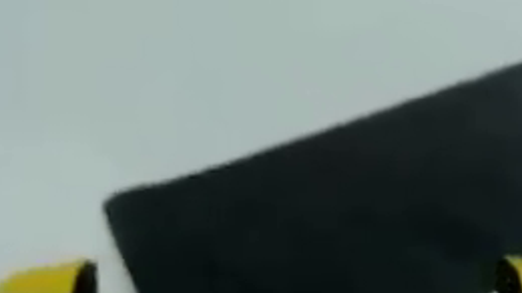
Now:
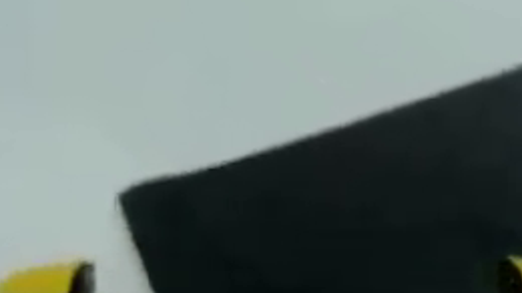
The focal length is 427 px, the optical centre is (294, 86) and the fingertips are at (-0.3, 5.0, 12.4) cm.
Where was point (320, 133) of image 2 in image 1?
[300, 138]
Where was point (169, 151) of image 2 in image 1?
[151, 162]
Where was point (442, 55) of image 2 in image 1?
[420, 62]
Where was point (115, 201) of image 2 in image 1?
[100, 209]
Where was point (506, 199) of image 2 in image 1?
[482, 199]
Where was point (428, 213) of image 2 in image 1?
[407, 214]
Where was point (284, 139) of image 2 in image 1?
[262, 147]
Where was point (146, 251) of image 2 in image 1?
[129, 257]
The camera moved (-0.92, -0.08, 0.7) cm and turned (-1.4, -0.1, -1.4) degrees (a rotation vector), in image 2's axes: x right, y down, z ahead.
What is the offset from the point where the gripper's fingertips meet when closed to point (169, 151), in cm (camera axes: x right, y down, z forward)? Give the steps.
Match in image 1: (151, 162)
Lens distortion: too large to triangulate
Estimated depth ≈ 16.4 cm
Right of the camera ≈ -5.0 cm
Down from the camera ≈ 2.6 cm
From the fingertips = (right, down, depth) − fingertips = (-5.0, 2.6, 16.4) − (-0.3, 5.0, 12.4) = (-4.7, -2.4, 4.0) cm
If I closed now, would that point be between the fingertips? no
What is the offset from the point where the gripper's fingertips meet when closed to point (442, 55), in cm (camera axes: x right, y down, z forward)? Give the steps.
Match in image 1: (420, 62)
Lens distortion: too large to triangulate
Estimated depth ≈ 23.7 cm
Right of the camera ≈ 8.6 cm
Down from the camera ≈ -1.8 cm
From the fingertips = (right, down, depth) − fingertips = (8.6, -1.8, 23.7) − (-0.3, 5.0, 12.4) = (8.9, -6.8, 11.3) cm
If I closed now, would that point be between the fingertips? no
